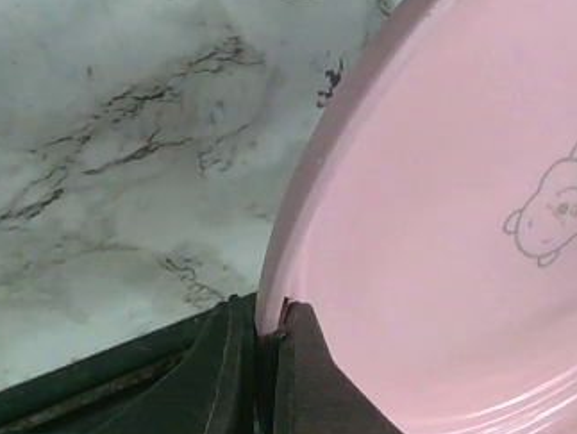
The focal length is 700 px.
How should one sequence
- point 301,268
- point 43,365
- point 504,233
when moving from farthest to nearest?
point 43,365 → point 504,233 → point 301,268

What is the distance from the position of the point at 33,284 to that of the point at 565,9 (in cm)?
20.9

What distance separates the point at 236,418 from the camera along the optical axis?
0.299 feet

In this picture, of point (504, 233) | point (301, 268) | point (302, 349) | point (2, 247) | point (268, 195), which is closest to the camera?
point (302, 349)

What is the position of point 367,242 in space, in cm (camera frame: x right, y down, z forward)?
(1.7, 0.6, 15.3)

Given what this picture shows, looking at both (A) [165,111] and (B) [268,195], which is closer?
(A) [165,111]

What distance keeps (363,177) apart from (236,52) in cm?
17.3

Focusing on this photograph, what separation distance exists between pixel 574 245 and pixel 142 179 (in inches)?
6.59

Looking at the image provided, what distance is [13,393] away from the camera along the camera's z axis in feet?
0.898

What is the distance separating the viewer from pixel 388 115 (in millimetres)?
135

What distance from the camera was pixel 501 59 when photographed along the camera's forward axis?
0.467 feet

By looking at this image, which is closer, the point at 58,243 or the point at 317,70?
the point at 58,243

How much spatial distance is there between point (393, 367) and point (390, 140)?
69 mm

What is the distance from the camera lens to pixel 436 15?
0.360 ft

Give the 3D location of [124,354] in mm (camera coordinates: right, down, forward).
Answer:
(-71, 59, 301)

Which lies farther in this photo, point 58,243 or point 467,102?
point 58,243

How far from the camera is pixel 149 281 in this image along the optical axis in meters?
0.298

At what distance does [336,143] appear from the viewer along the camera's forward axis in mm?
113

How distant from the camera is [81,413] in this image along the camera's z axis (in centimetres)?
29.7

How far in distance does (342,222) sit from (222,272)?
0.183m

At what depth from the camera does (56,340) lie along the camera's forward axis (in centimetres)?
27.8

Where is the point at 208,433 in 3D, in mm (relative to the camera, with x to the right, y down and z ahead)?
(-9, 24, 79)

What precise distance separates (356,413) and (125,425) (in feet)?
0.090
